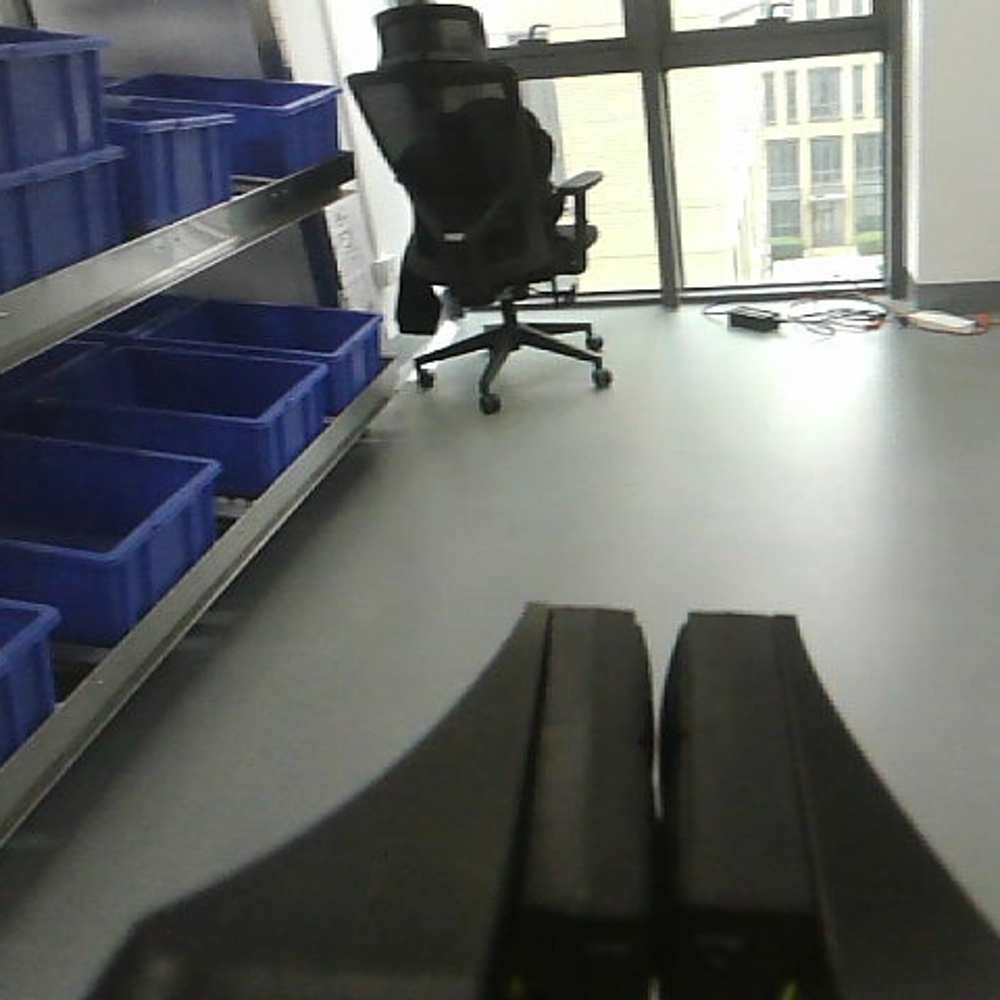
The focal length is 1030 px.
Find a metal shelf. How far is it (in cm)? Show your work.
Location: (176, 242)
Opposite edges: (152, 231), (178, 284)
Size in pixels = sqrt((178 - 152)**2 + (284 - 231)**2) = 59 px
Actual size ~ 10.6 cm
Distance = focal length * actual size / size in pixels = 1030 * 10.6 / 59 = 185.1 cm
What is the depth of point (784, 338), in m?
3.314
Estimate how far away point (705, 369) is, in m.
3.126
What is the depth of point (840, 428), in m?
2.628
